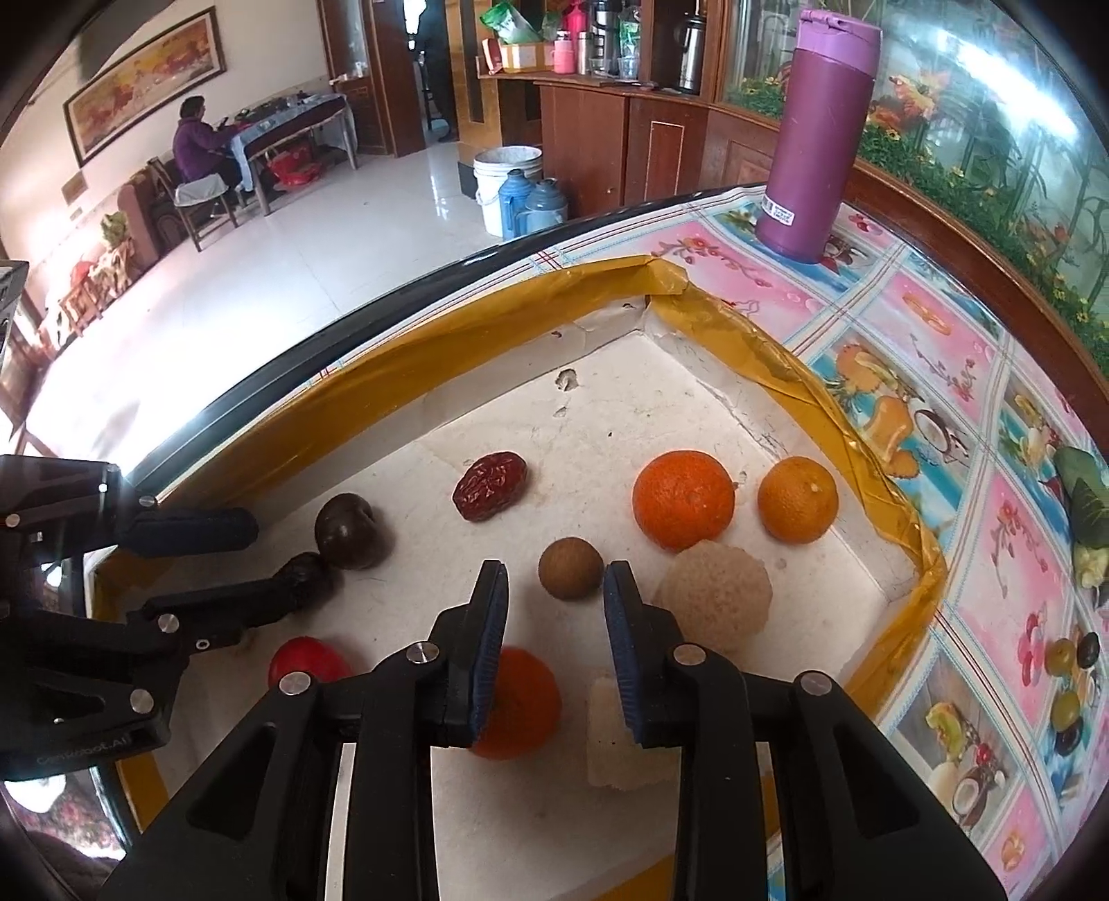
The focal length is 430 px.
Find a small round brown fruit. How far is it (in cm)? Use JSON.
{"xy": [572, 567], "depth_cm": 13.1}
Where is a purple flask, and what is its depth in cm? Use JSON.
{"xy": [825, 154], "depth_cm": 19.3}
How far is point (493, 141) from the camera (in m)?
1.54
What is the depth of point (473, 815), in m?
0.10
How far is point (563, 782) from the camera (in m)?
0.11
